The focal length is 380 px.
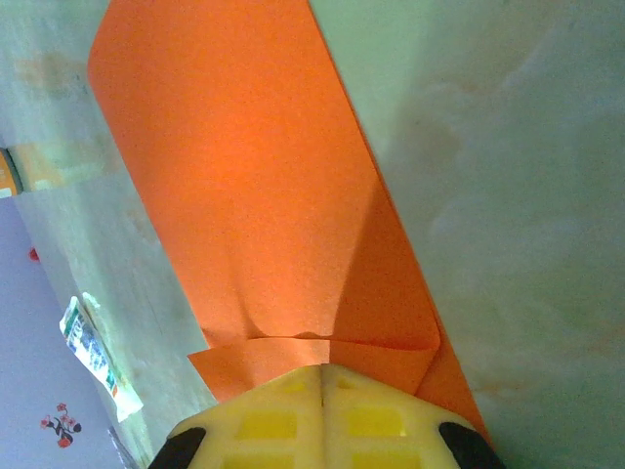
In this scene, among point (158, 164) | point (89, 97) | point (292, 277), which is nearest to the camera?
point (292, 277)

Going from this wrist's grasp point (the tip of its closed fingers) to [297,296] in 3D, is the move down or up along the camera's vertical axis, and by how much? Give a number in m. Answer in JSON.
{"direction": "up", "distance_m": 0.022}

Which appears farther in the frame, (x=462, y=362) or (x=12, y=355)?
(x=12, y=355)

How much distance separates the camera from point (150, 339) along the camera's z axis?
0.215 metres

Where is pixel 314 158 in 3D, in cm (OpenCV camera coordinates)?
(0.0, -1.5, 7.3)

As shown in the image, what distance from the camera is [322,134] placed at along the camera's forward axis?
6.9 centimetres

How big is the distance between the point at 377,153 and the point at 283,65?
0.084 ft

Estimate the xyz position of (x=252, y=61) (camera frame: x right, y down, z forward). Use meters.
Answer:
(-0.013, -0.035, 0.076)

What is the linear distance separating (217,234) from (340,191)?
53 mm

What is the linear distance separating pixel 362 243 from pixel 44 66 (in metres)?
0.206

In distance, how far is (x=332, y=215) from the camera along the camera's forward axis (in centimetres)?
7.4

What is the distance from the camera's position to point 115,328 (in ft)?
0.921

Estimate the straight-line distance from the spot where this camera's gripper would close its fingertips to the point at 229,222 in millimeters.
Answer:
48

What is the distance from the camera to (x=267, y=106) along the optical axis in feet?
0.255

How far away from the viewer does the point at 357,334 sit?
0.264 ft

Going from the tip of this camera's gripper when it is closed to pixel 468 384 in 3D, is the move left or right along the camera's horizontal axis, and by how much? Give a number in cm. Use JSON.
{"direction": "right", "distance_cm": 2.4}

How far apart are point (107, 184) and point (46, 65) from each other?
0.072 m

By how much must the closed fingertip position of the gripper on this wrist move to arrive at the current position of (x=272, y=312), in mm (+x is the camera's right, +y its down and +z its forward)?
(-13, -16, 10)

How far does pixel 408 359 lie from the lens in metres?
0.072

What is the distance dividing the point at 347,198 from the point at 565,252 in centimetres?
3.6

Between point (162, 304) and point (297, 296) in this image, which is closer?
point (297, 296)

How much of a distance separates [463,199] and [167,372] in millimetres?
205

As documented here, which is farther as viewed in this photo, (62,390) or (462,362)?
(62,390)

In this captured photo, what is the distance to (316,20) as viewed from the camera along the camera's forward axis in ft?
0.204

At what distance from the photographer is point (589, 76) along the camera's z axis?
4.0 cm

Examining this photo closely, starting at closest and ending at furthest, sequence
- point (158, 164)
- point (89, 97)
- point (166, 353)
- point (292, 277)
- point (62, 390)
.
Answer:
1. point (292, 277)
2. point (158, 164)
3. point (89, 97)
4. point (166, 353)
5. point (62, 390)

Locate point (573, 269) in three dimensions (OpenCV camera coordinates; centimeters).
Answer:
(3.2, 0.4, 4.7)
